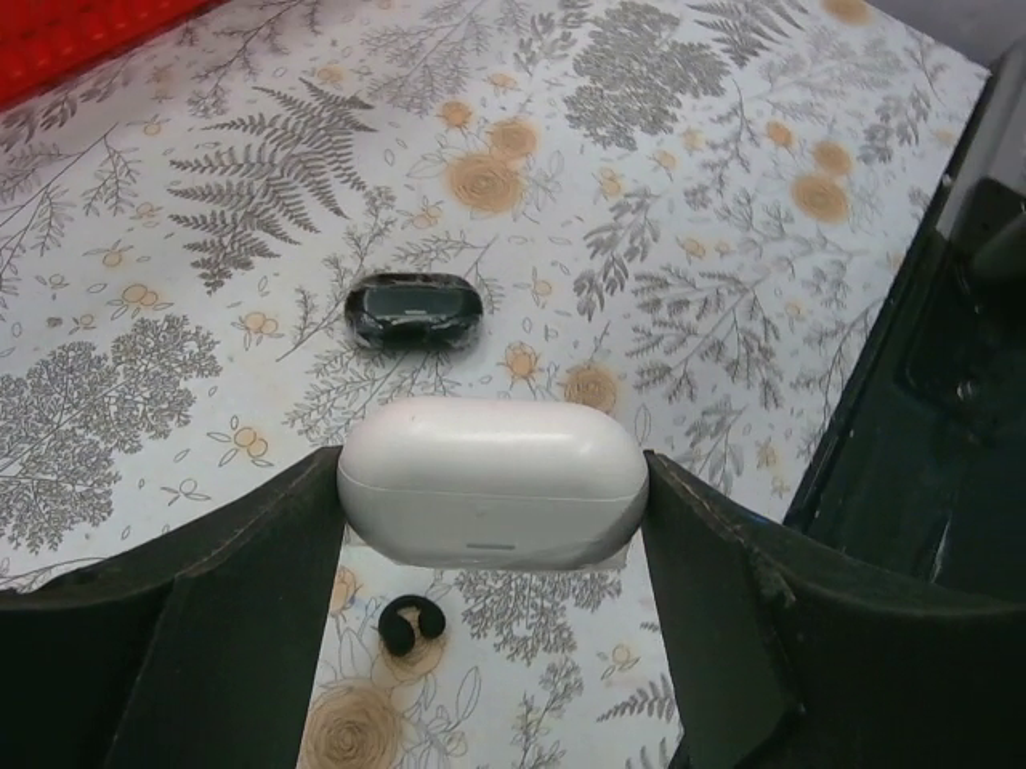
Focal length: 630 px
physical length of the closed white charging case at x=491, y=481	6.4 cm.
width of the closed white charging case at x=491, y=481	3.5 cm.
